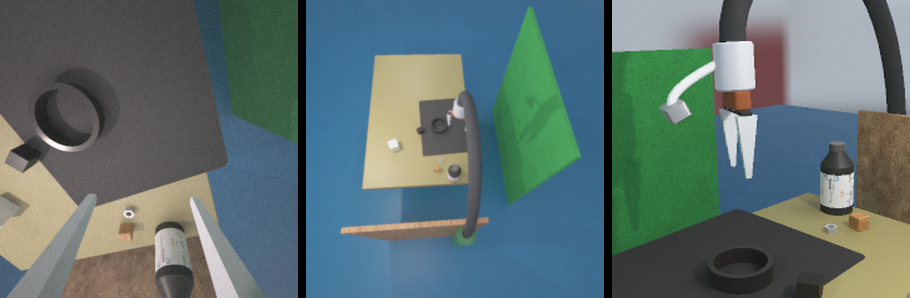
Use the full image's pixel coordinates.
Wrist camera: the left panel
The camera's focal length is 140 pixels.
Next target the nut: what gripper-frame move gets the fingertips there? Measure in centimeters. No need to be exact. Just the number. Positive means right and up and forward. -> [-4, -15, +11]
What's the left-right separation from the fingertips to the roll of tape? Measure in centimeters. No need to be exact. Just the number. Count right as positive. -> -14
From the wrist camera view, how far is the block near 126,232 from the fingertips? Measure in centimeters. No need to be exact. Just the number. -> 21
Is 8.6 centimetres more than the distance from the fingertips to the cube near 23,157? Reply YES or NO. -> NO
Horizontal alignment with the bottle requires moving which way, left or right? -> right
How far is the roll of tape beyond where the jaws currently end, along the gripper axis? Measure in centimeters. No need to be exact. Just the number. -> 11
how much further forward from fingertips to the bottle
Measure in centimeters. No need to be exact. Just the number. -> 4
